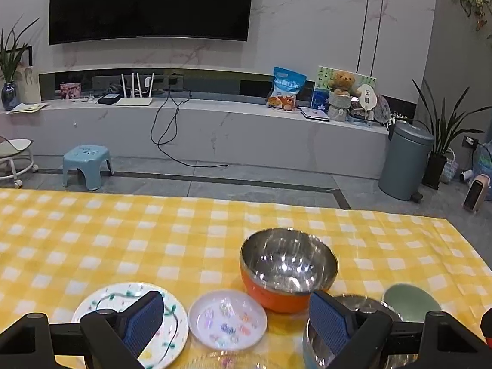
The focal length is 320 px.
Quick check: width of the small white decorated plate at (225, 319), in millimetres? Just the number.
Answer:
99
